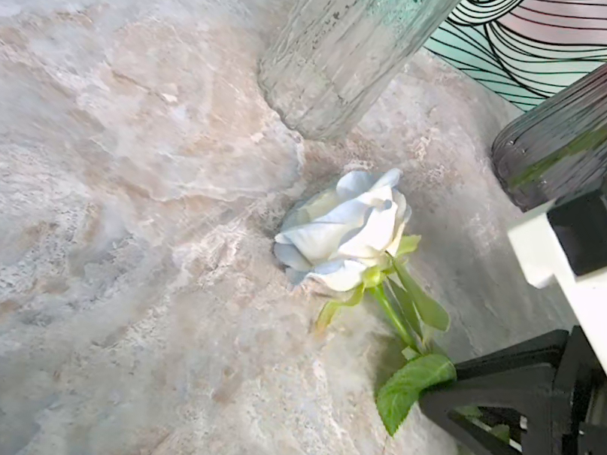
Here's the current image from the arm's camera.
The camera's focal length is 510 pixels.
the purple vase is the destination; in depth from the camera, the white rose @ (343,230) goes farther
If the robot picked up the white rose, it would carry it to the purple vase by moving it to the right in the frame.
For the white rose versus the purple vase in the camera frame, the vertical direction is down.
